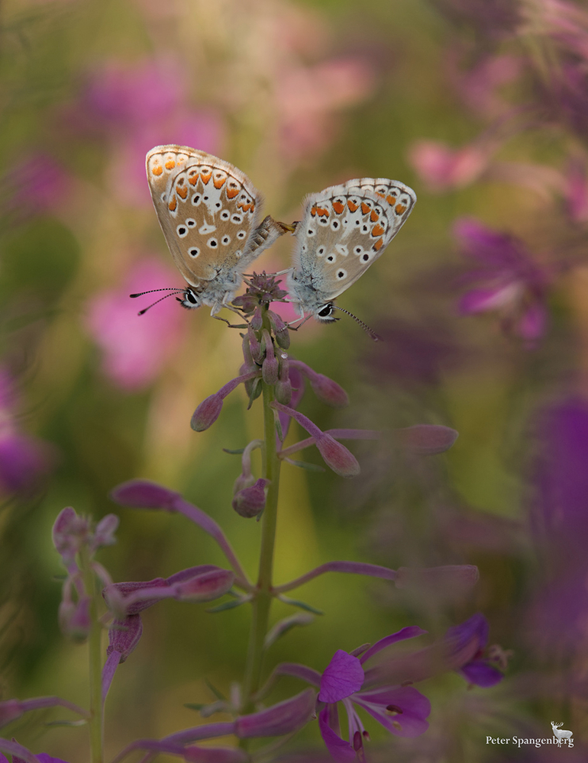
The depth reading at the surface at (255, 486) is 8.4 cm.
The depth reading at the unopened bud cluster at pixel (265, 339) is 8.8 cm.
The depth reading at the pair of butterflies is 11.9 cm.
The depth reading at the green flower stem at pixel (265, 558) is 8.9 cm.
